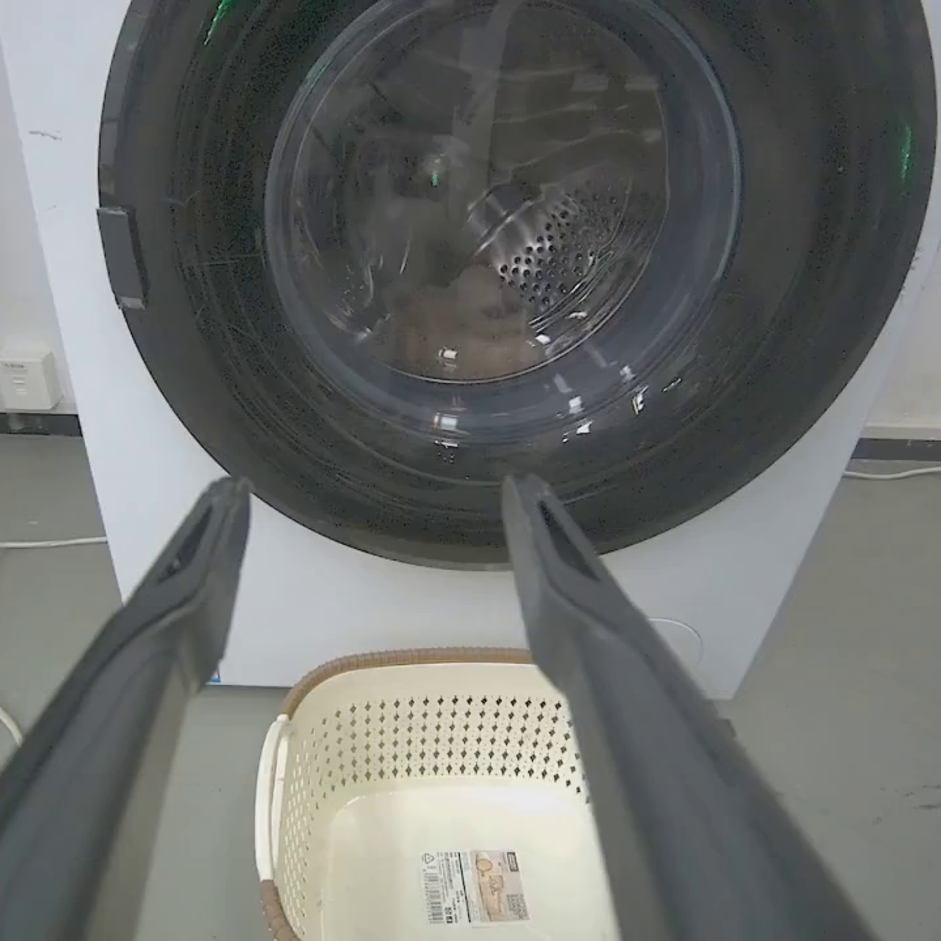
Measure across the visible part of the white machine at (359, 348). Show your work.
True size ≈ 60.0 cm
Opposite edges: (66, 348), (895, 348)
Size in the image = 895 − 66 = 829 px
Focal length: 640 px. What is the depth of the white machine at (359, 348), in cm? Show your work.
Distance from the camera = focal length × true size ÷ size in the image = 640 × 60.0 ÷ 829 = 46.3 cm
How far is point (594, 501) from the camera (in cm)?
47.2
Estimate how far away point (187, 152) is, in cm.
37.9
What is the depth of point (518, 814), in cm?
57.5
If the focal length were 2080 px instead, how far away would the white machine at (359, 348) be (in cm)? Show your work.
Distance from the camera = focal length × true size ÷ size in the image = 2080 × 60.0 ÷ 829 = 150.5 cm
